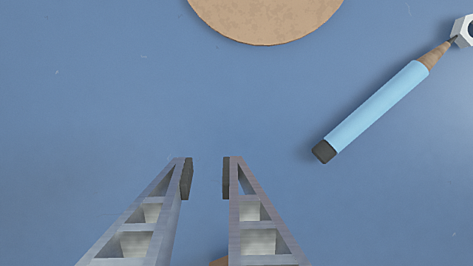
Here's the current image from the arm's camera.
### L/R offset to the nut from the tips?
0.130 metres to the right

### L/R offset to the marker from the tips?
0.087 metres to the right

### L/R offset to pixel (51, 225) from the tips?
0.101 metres to the left

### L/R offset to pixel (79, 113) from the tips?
0.080 metres to the left

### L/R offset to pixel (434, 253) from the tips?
0.127 metres to the right

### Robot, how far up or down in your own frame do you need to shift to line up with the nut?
0.036 metres up

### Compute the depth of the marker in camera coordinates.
Approximately 0.165 metres

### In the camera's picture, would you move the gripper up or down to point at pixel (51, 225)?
Down

